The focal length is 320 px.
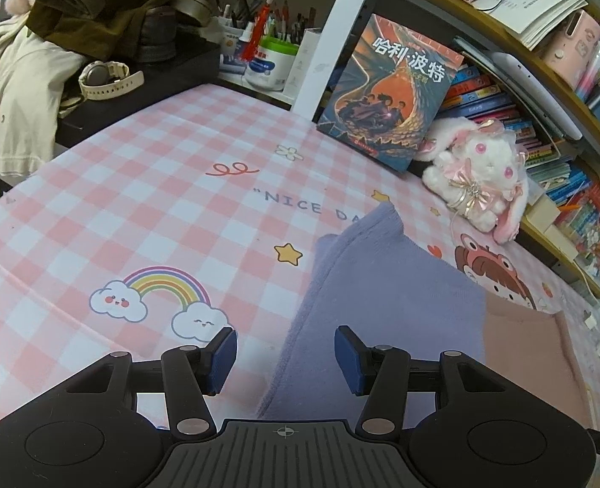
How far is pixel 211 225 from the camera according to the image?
0.270 meters

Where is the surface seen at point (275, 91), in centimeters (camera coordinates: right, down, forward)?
(-4.8, -30.7, 58.3)

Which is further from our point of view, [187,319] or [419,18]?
[419,18]

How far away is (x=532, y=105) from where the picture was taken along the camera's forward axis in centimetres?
42.7

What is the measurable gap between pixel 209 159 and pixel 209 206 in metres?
0.083

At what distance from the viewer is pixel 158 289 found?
20.7 centimetres

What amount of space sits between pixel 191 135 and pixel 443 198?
40.4 cm

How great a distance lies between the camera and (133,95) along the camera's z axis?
1.129 feet

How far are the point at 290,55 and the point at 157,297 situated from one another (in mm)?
523

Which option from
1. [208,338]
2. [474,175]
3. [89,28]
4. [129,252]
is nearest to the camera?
[208,338]

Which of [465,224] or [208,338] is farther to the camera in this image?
[465,224]

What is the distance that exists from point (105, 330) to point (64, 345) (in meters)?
0.031

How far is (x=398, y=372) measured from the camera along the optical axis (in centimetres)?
8.4

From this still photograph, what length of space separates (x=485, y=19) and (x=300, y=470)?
0.601 m

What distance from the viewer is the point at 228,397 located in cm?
17.3

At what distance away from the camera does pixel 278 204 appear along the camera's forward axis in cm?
32.7

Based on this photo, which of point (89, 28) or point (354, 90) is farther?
point (354, 90)

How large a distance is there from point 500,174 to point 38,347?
597 millimetres

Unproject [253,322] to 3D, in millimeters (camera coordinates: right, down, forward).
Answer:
(-33, 56, 219)

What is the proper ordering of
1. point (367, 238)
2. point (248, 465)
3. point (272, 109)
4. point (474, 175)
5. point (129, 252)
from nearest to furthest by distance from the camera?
point (248, 465) < point (129, 252) < point (367, 238) < point (474, 175) < point (272, 109)

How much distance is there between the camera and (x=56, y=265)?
0.183 meters

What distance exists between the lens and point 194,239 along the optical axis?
0.829ft

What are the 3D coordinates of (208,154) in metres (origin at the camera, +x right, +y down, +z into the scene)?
(-0.106, -0.105, 0.349)
